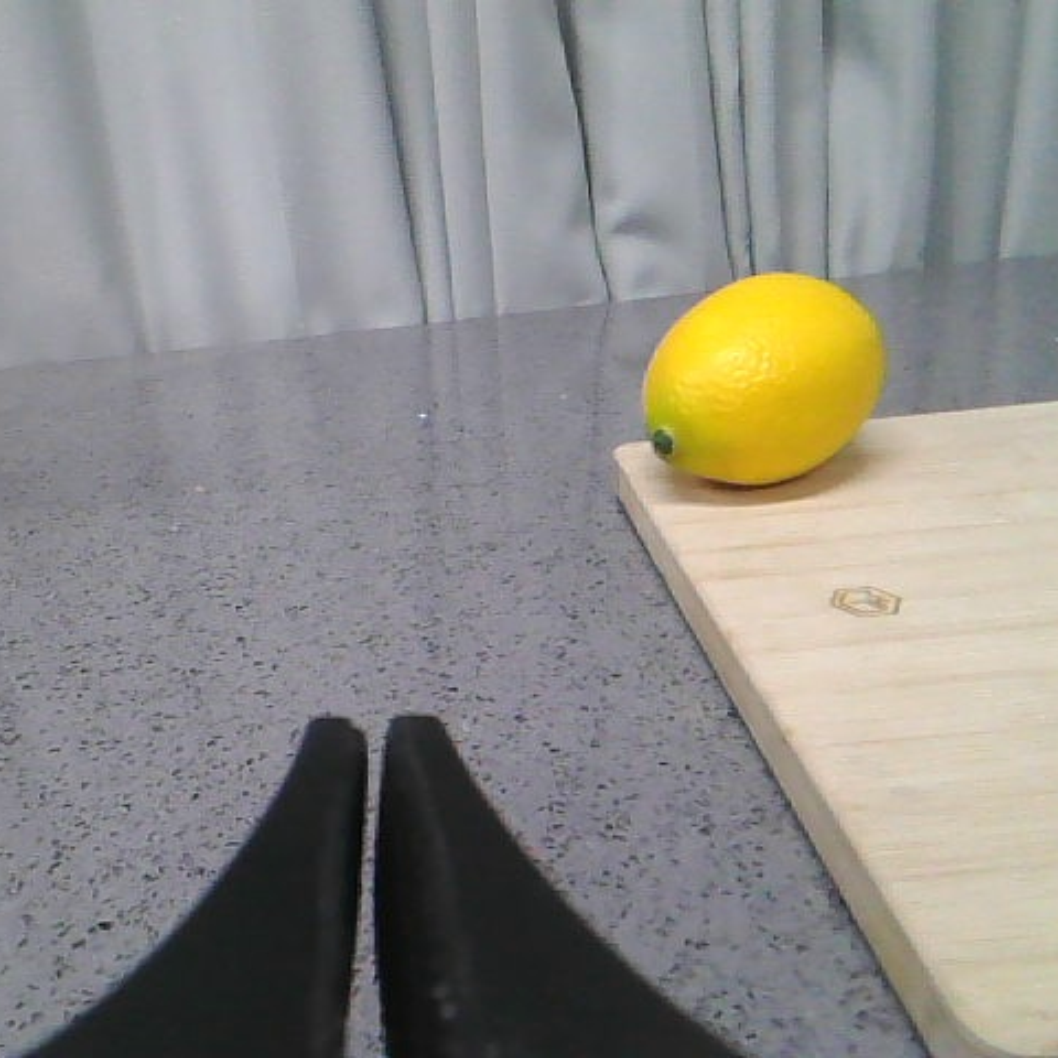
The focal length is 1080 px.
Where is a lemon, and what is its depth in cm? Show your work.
Pixel: (763, 380)
Edges: (644, 379), (882, 379)
Size in the image = 882 - 644 = 238 px
Physical size ≈ 7.5 cm
Depth = focal length * physical size / size in the image = 1080 * 7.5 / 238 = 34.0 cm
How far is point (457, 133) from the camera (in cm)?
68.7
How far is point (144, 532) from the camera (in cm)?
44.4
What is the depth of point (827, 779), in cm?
22.8
